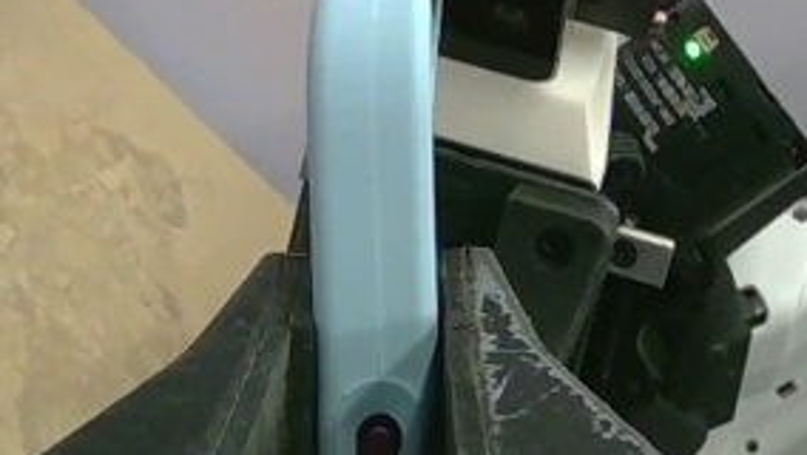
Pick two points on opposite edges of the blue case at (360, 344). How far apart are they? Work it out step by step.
True size: about 1.0 cm
Opposite edges: (320, 344), (436, 346)
Apparent size = sqrt((436 - 320)^2 + (346 - 344)^2) = 116 px
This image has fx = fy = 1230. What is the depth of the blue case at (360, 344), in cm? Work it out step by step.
Distance from the camera = focal length * true size / apparent size = 1230 * 1.0 / 116 = 10.6 cm
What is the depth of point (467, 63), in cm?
25.7
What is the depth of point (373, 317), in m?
0.110
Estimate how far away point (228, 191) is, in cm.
73.0
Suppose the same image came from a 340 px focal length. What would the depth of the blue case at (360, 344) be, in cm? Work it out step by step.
Distance from the camera = focal length * true size / apparent size = 340 * 1.0 / 116 = 2.9 cm
